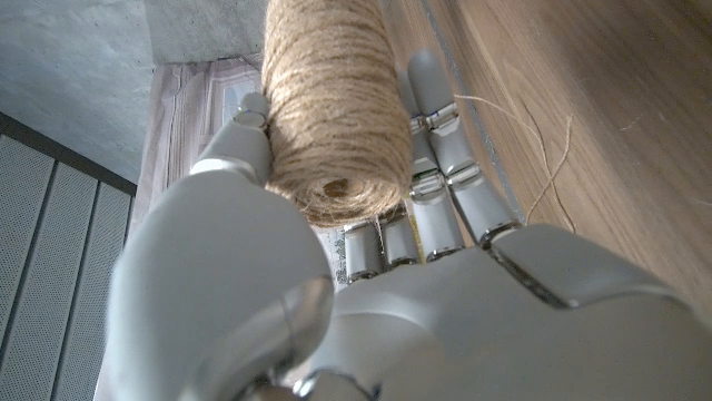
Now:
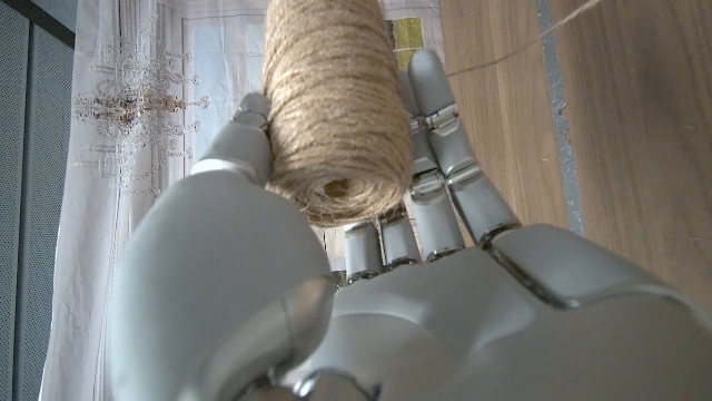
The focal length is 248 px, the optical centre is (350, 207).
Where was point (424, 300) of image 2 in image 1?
moved
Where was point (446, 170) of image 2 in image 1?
moved
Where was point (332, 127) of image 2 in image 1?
moved
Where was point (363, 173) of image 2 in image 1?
moved
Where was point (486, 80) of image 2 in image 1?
hidden
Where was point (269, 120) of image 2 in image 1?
moved
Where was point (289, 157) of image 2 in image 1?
moved
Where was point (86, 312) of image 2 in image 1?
out of view
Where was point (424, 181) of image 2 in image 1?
moved
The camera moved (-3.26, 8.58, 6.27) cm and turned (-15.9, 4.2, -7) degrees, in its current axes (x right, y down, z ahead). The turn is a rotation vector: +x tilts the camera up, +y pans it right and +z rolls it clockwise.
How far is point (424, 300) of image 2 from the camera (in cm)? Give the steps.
In image 1: it moved, so can't triangulate
Estimated depth: about 6.7 cm
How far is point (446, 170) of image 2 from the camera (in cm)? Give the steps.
In image 1: it moved, so can't triangulate
Estimated depth: about 10.6 cm
